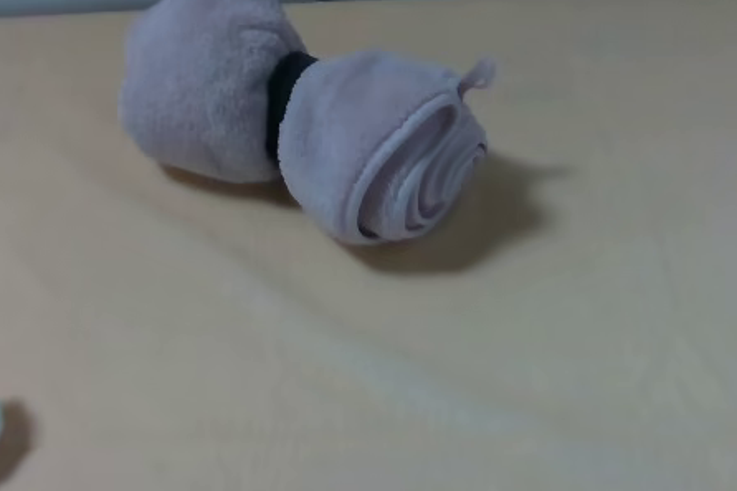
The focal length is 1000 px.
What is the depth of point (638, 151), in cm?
56.5
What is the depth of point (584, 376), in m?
0.46
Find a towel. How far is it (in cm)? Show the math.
Pixel: (372, 138)
Edge pixels: (127, 42), (470, 172)
Size in the image = √((470 − 127)² + (172 − 42)²) = 367 px
Real size ≈ 17.9 cm
Depth = focal length × real size ÷ size in the image = 1000 × 17.9 ÷ 367 = 48.8 cm
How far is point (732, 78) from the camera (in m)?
0.61
